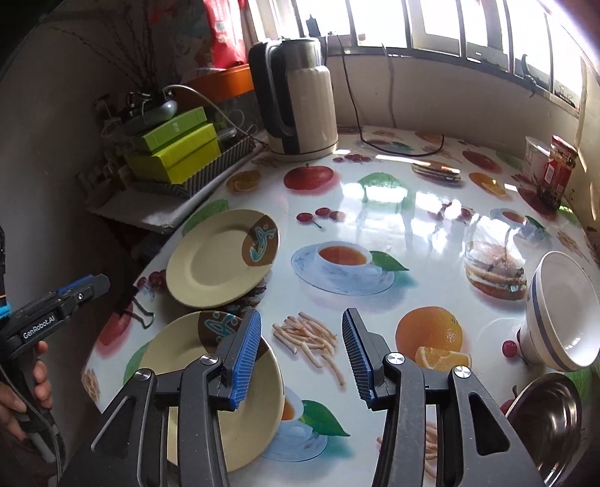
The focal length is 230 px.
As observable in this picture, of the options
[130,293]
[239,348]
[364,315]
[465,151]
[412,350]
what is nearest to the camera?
[239,348]

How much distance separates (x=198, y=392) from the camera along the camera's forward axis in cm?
5.6

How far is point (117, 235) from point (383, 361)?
1.100 m

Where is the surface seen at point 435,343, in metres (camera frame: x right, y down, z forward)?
(0.117, 0.077, 0.163)

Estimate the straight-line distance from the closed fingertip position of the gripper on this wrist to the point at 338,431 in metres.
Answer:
0.101

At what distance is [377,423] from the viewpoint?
0.131 meters

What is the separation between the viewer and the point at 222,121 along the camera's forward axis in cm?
48.9

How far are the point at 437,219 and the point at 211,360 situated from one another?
29.1cm

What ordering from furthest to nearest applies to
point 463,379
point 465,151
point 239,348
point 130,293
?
point 465,151, point 130,293, point 239,348, point 463,379

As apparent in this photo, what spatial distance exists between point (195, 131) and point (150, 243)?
0.506 meters

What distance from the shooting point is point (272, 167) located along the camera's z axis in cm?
41.5

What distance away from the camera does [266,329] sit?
20.4cm

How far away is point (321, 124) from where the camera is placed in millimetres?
371

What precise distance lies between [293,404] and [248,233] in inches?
7.87

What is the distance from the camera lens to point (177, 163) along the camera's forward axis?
1.287 feet

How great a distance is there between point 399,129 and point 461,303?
482mm

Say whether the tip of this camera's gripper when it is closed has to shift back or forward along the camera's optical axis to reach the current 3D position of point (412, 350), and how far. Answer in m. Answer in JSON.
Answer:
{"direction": "forward", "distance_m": 0.035}

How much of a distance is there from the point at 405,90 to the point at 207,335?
0.644m

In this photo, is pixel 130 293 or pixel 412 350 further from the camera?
pixel 130 293

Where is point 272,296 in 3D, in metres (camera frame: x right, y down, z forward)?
(-0.027, 0.042, 0.228)

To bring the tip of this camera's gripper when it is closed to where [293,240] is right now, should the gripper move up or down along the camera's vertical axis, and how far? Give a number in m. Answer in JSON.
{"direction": "up", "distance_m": 0.053}

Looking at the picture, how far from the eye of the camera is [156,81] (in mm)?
514

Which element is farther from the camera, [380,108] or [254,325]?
[380,108]

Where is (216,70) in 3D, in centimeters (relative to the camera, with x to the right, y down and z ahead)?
(-19.9, -44.3, 39.5)

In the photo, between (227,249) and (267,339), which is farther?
(227,249)

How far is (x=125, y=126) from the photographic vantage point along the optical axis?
0.340 metres

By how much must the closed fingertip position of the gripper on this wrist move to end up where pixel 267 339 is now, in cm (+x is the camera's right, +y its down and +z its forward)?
(-3.0, 4.0, 6.8)
